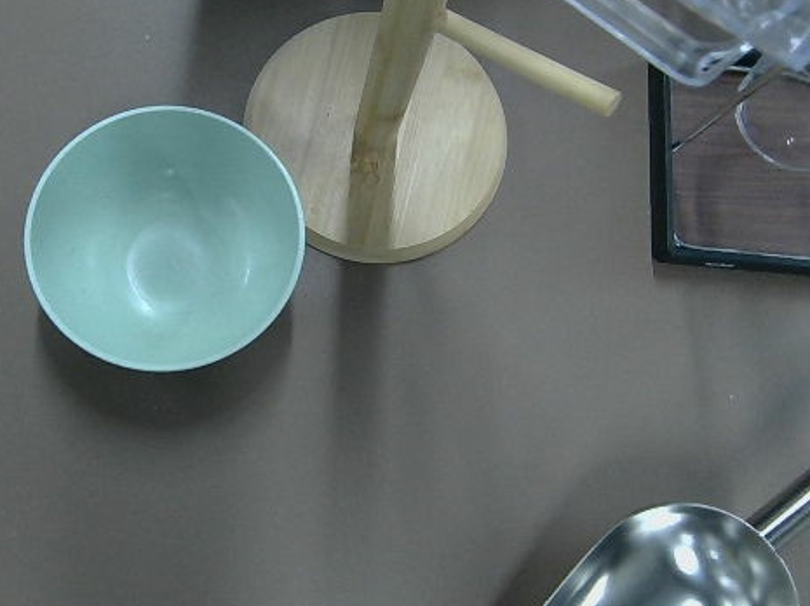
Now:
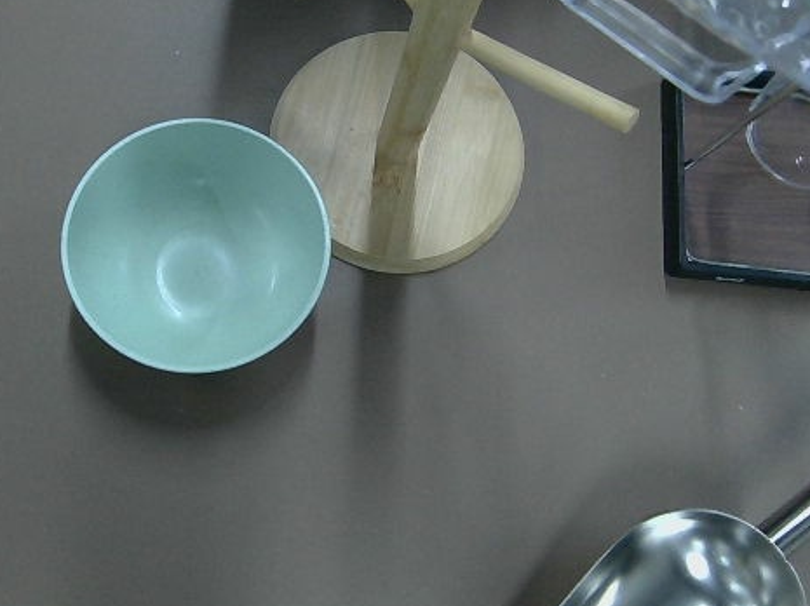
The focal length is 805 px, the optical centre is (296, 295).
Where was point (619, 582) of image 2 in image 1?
[607, 577]
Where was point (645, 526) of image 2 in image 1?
[633, 520]
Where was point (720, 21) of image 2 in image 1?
out of view
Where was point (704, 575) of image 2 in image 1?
[693, 569]
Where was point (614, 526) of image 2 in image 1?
[601, 520]
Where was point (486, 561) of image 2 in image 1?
[470, 558]
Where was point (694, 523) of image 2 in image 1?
[683, 517]
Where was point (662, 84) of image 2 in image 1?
[647, 65]
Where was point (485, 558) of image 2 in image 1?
[469, 555]
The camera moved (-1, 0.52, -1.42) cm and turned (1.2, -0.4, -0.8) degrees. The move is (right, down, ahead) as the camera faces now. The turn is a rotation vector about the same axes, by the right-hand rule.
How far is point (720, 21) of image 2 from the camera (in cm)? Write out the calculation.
In image 1: out of view, so can't triangulate
Depth by eye: about 20.6 cm
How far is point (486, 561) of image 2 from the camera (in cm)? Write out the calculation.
In image 1: (470, 558)
Lens distortion: small
Without the rotation = (470, 558) rotated by (-1.2, 0.4, 0.8) degrees = (473, 580)
Parallax in y = 580 - 561 = 19 px
Pixels from centre = 580 - 295 = 285 px
Depth = (focal length * move down - pixels from centre * move ahead) / parallax = (805 * 0.52 - 285 * (-1.42)) / 19 = (418.6 - (-404.7)) / 19 = 823.3 / 19 = 43.3 cm
